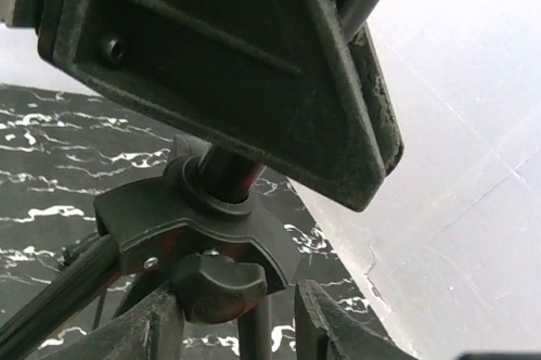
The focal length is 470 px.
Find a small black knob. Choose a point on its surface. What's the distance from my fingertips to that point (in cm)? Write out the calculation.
Where the fingertips would meet: pixel (237, 289), depth ≈ 14.9 cm
Small black knob: pixel (221, 285), depth ≈ 12.6 cm
Forward = object depth − fingertip depth = 12.6 − 14.9 = -2.3 cm
Right of the fingertips ≈ -0.3 cm
Down from the fingertips ≈ -0.4 cm
Straight-line distance = √(forward² + right² + down²) = √((-2.3)² + (-0.3)² + (-0.4)²) = 2.4 cm
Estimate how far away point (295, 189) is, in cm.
71.7
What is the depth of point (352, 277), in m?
0.643
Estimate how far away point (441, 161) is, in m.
0.571
